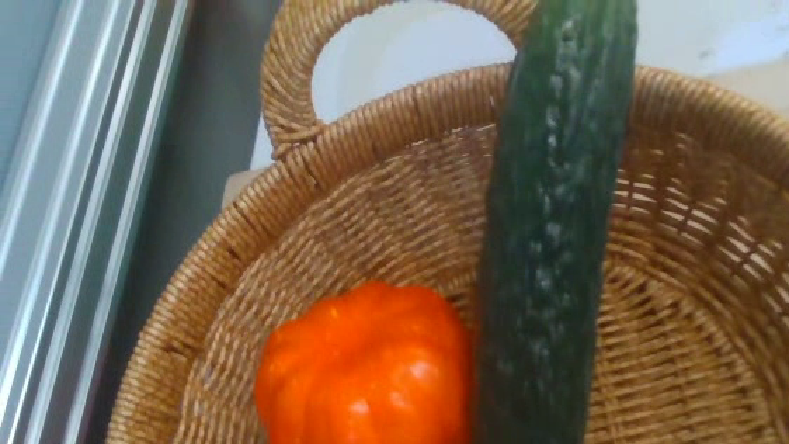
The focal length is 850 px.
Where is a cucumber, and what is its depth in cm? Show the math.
Position in the image: (563, 122)
Edges: (477, 294), (597, 309)
Span in the image = √((597 - 477)² + (309 - 294)²) = 121 px
Actual span ≈ 3.6 cm
Depth = focal length · actual span / span in the image = 850 · 3.6 / 121 = 25.3 cm
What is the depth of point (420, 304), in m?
0.291
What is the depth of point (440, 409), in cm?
26.9
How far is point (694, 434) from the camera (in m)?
0.296
